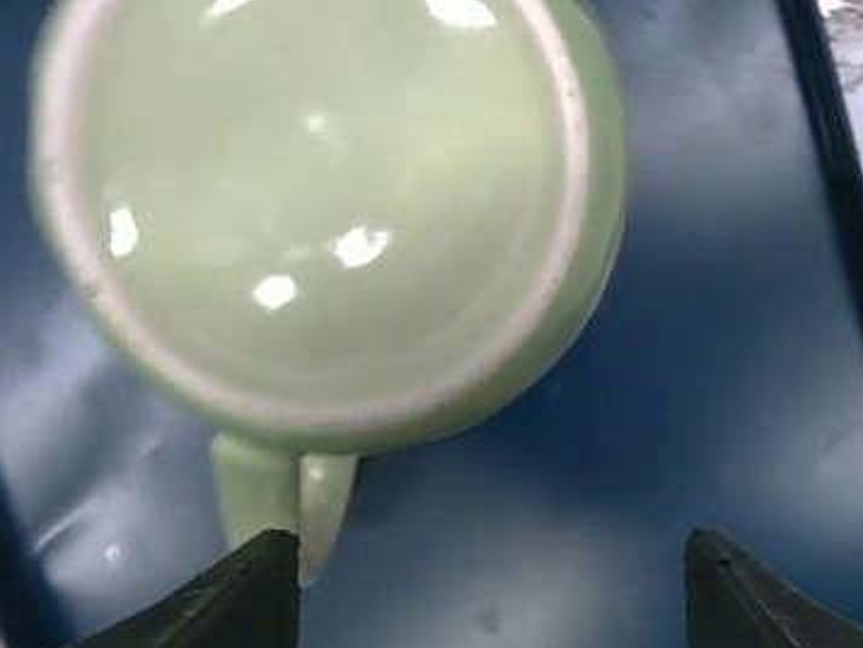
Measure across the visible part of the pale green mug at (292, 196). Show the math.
Actual size ≈ 7.6 cm
Edges: (94, 318), (588, 14)
Size in pixels = √((588 - 94)² + (318 - 14)²) = 580 px
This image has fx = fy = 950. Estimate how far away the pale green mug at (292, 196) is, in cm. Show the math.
Distance = focal length × actual size / size in pixels = 950 × 7.6 / 580 = 12.4 cm
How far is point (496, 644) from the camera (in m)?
0.230
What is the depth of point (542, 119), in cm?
11.7
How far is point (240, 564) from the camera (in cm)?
12.8
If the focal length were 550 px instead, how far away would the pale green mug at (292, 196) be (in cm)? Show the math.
Distance = focal length × actual size / size in pixels = 550 × 7.6 / 580 = 7.2 cm
